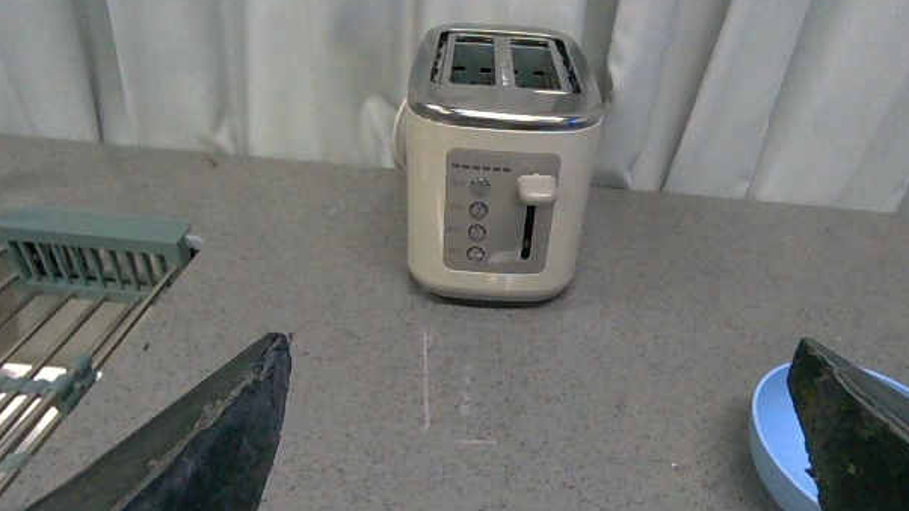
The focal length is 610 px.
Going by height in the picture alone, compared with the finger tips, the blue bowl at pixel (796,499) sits lower.
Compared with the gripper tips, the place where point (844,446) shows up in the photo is lower.
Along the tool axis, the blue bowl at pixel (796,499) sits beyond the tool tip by 0.141 m.
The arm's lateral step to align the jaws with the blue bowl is 0.170 m to the right.
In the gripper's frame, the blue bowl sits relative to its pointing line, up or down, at 0.227 m down.
